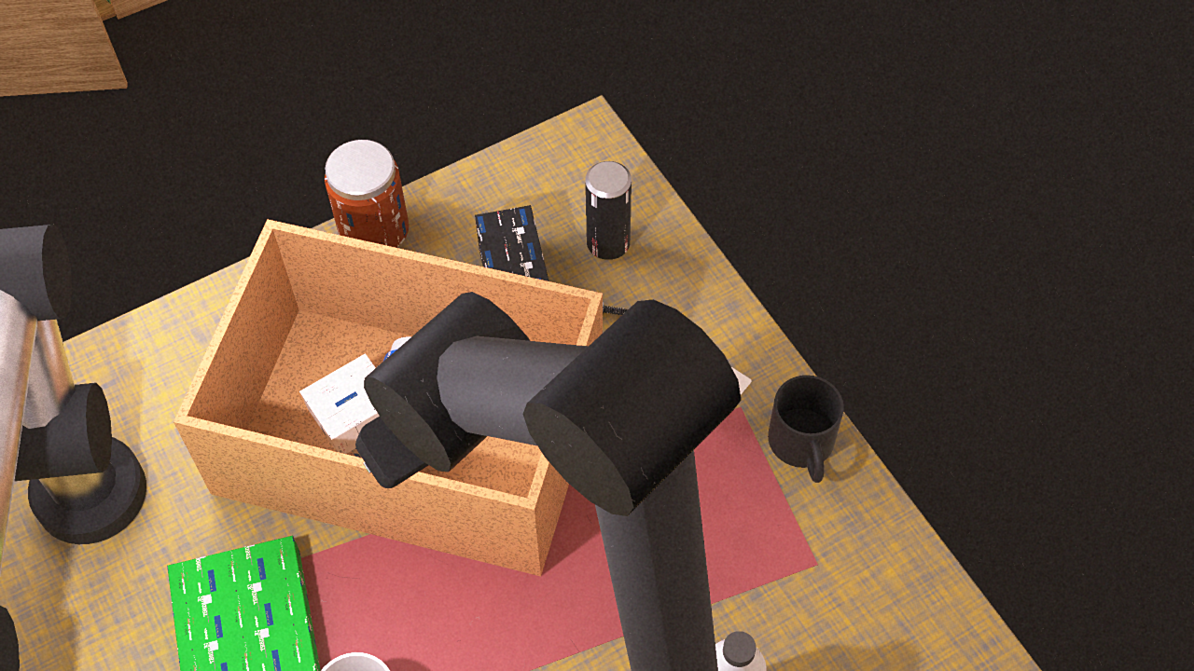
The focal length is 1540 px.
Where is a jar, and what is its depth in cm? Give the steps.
Position in the image: (367, 193)
Edges: (330, 202), (401, 188)
Size in pixels = √((401 − 330)² + (202 − 188)²) = 72 px
Real size ≈ 8.2 cm
Distance from the camera = focal length × real size / size in pixels = 1540 × 8.2 / 72 = 175.4 cm
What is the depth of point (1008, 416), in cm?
269.3
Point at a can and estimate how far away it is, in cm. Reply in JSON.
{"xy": [608, 210], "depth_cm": 176.6}
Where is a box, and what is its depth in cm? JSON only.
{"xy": [341, 403], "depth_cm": 163.3}
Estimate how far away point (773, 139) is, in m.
3.016
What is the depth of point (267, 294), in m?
1.706
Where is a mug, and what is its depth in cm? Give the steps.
Position in the image: (805, 416)
Edges: (792, 465), (816, 376)
Size in pixels = √((816 − 792)² + (465 − 376)²) = 92 px
Real size ≈ 10.2 cm
Distance from the camera = focal length × real size / size in pixels = 1540 × 10.2 / 92 = 170.7 cm
